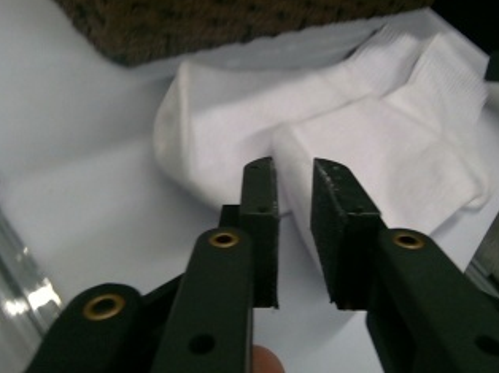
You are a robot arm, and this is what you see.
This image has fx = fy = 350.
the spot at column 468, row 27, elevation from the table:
0 centimeters
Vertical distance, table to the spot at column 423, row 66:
2 centimeters
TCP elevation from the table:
3 centimeters
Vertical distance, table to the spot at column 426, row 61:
2 centimeters
